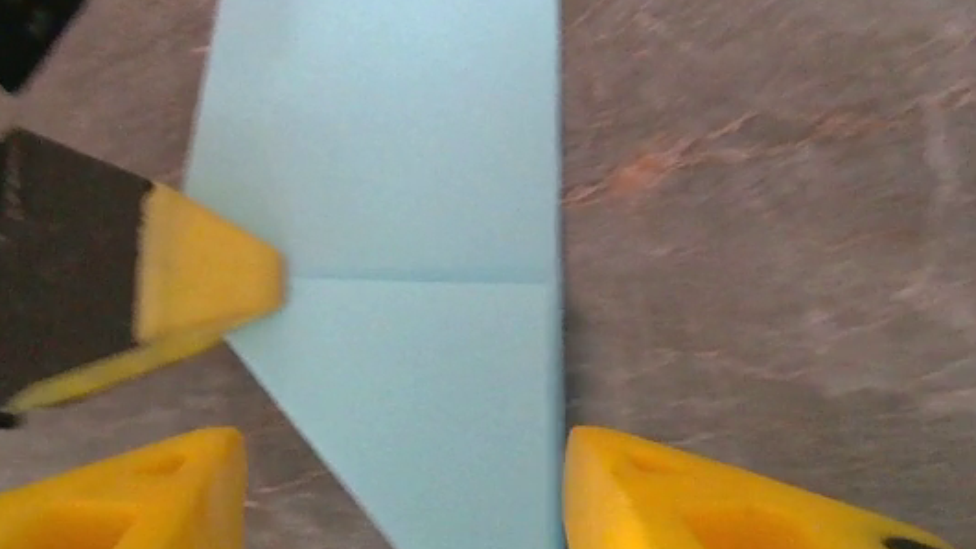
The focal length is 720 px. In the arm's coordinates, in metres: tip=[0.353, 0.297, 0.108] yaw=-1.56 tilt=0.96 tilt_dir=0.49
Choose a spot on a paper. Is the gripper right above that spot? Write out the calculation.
Paper: at (378, 124)
Spot straight below the gripper: (620, 462)
Offset right in the image ≈ -0.051 m
Offset up in the image ≈ 0.089 m
Image right, in the arm's axes = (cos(yaw), sin(yaw)) = (cos(-1.56), sin(-1.56)) = (0.011, -1.000)
Image up, in the arm's axes = (-sin(yaw), cos(yaw)) = (1.000, 0.011)
Move = offset right × image right + offset up × image up = -0.051 × (0.011, -1.000) + 0.089 × (1.000, 0.011) = (0.088, 0.052) m
Target = tip + move = (0.353, 0.297) + (0.088, 0.052) = (0.441, 0.349) m
Distance to move = √(0.088² + 0.052²) = 0.102 m
Lined up (within 0.02 m)? 0.102 ≥ 0.02, so no
